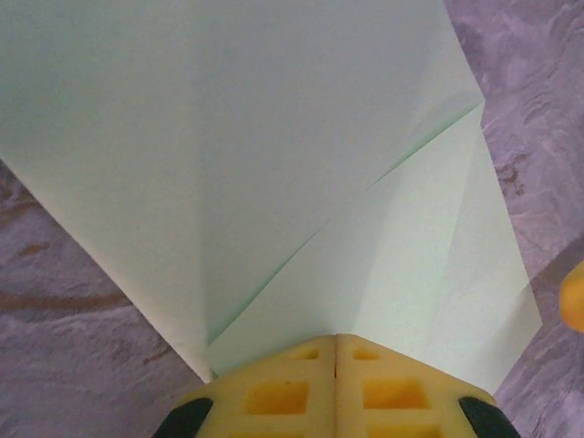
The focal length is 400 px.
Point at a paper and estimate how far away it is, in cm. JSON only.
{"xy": [197, 115], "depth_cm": 7.1}
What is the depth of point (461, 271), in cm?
11.9
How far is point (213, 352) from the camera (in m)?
0.078
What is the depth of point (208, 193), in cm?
7.3
